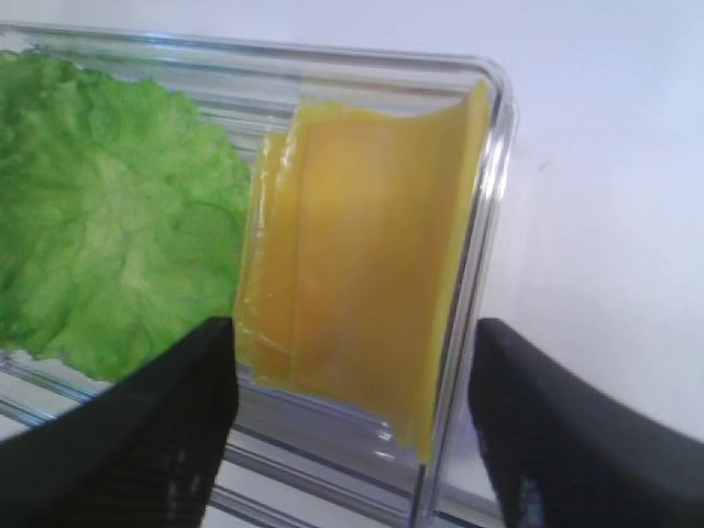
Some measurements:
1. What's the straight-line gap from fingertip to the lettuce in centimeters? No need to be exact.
14
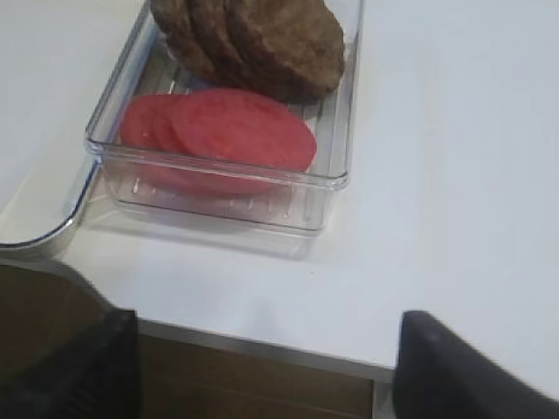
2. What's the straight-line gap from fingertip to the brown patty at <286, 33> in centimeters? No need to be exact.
28
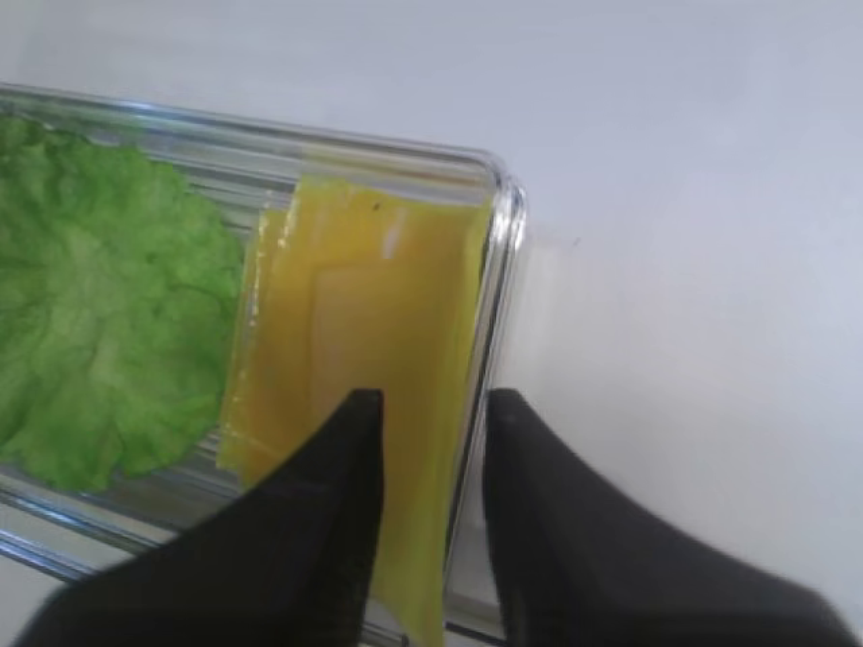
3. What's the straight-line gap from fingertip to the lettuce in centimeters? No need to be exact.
15
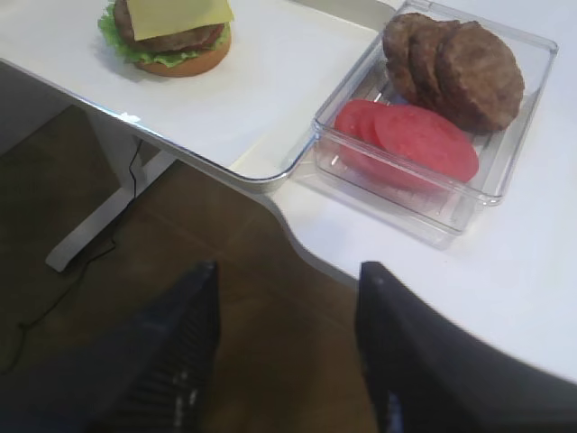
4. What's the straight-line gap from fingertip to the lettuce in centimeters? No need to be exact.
35
